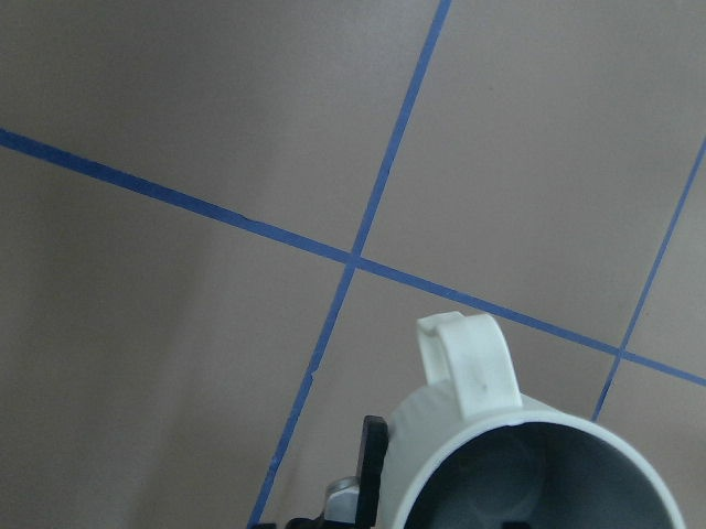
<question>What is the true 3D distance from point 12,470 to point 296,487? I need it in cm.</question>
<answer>21.8</answer>
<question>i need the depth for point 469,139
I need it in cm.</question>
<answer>45.6</answer>
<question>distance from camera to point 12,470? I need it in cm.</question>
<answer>34.8</answer>
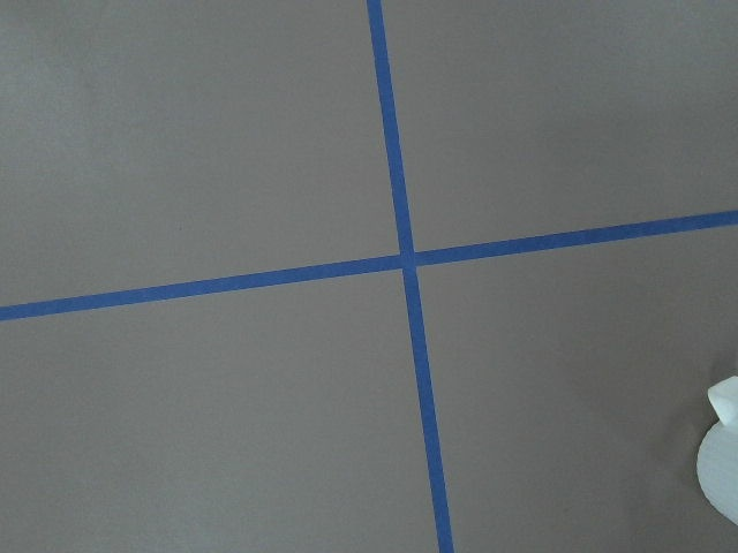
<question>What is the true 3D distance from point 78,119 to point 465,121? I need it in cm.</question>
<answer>27.7</answer>
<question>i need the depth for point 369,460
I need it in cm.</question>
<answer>36.9</answer>
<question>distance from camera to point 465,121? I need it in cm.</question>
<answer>37.3</answer>
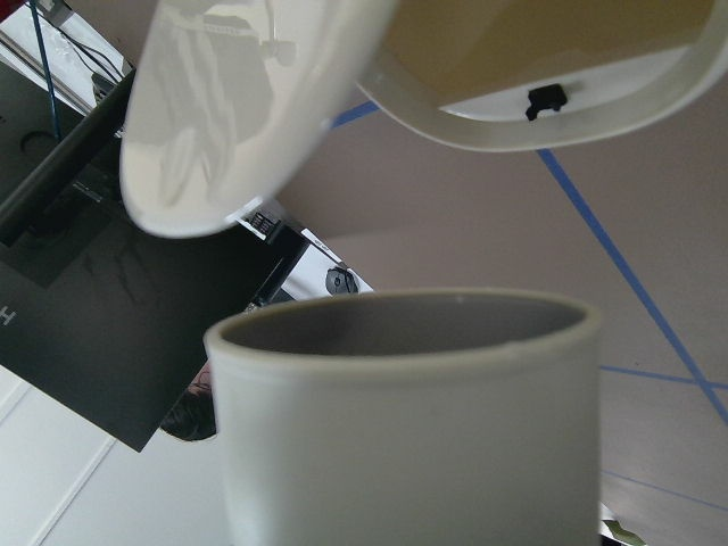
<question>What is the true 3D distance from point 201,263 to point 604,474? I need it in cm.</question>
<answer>79.2</answer>
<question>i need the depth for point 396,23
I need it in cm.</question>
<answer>20.5</answer>
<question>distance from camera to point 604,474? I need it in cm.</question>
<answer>95.0</answer>
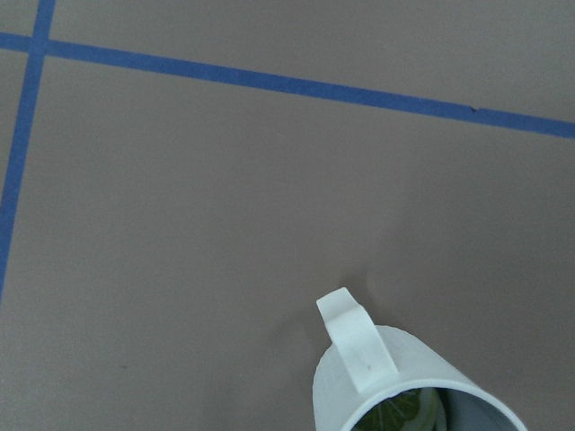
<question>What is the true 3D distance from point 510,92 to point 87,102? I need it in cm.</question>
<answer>25.5</answer>
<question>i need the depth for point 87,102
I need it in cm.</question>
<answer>25.0</answer>
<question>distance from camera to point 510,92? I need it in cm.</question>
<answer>25.3</answer>
